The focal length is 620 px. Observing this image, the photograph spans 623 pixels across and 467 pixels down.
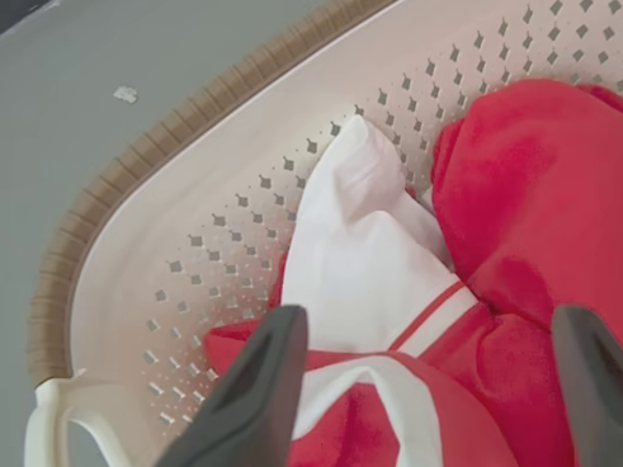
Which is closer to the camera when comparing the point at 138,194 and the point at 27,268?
the point at 138,194

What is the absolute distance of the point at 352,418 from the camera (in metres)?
0.194

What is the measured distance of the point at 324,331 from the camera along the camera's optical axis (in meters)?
0.249

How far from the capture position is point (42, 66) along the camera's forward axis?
471 millimetres

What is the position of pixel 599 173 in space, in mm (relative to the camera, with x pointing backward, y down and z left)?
(-224, -23, -110)

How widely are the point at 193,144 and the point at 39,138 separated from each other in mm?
257

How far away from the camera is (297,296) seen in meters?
0.262

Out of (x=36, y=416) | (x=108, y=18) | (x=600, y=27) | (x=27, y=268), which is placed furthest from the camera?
(x=108, y=18)

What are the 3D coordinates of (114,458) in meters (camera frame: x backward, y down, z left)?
(-0.209, 0.070, 0.060)

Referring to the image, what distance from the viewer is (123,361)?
235mm

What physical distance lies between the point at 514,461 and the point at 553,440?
17 mm

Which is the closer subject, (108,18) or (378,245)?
(378,245)

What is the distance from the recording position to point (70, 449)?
1.199ft

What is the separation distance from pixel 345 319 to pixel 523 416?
0.081 metres

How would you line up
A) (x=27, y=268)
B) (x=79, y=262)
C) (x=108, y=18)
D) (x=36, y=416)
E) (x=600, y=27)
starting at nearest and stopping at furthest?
(x=36, y=416) < (x=79, y=262) < (x=600, y=27) < (x=27, y=268) < (x=108, y=18)

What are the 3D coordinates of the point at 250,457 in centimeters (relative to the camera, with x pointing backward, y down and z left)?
(-8.1, 2.8, 0.7)

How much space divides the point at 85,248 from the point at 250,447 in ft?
0.533

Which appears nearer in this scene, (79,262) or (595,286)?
(595,286)

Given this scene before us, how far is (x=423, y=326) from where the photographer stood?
23.5cm

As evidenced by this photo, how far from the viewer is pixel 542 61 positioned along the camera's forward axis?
27.7 cm

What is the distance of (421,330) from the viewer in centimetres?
23.3

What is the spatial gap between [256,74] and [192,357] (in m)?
0.122

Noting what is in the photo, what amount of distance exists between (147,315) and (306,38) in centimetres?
11.9
